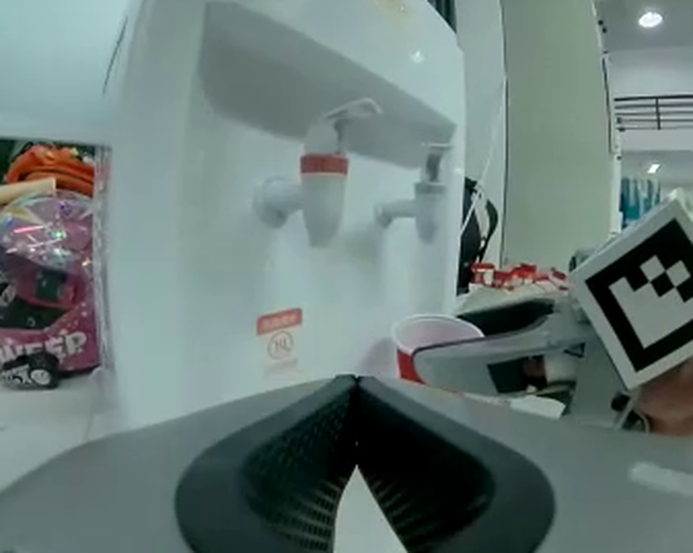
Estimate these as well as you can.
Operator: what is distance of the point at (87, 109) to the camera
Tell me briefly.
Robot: Roughly 487 millimeters.
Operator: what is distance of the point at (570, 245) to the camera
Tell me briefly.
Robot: Roughly 985 millimeters.
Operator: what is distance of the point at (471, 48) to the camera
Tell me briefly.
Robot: Roughly 1143 millimeters.
